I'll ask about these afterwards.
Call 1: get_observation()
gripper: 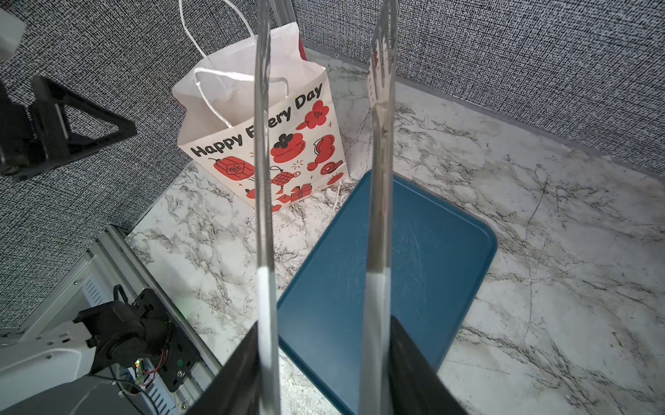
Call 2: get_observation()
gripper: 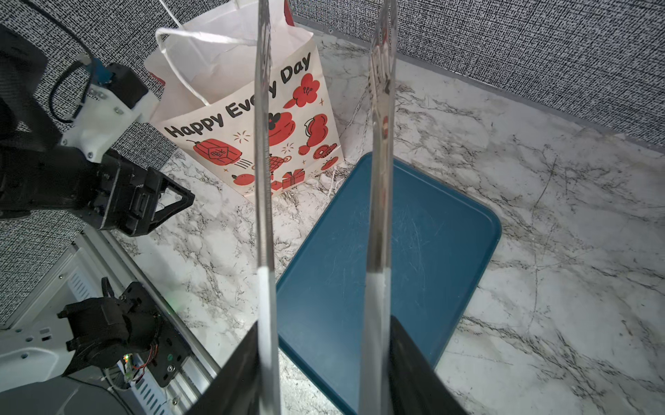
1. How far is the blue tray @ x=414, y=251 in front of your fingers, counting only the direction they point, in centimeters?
26.5
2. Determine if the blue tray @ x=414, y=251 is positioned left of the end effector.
Nope.
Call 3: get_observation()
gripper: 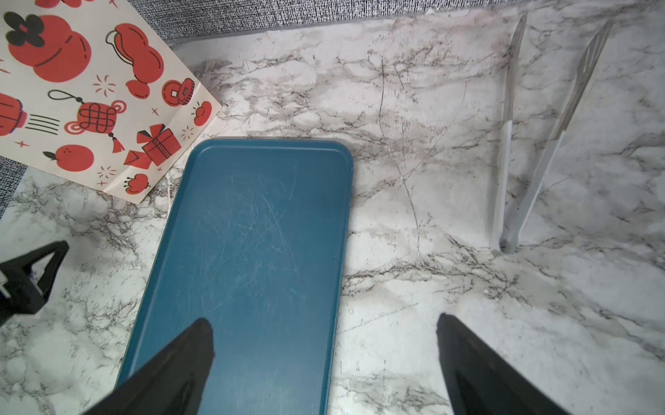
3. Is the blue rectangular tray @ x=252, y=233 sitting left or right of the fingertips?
left
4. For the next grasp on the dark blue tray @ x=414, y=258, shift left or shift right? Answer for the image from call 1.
right
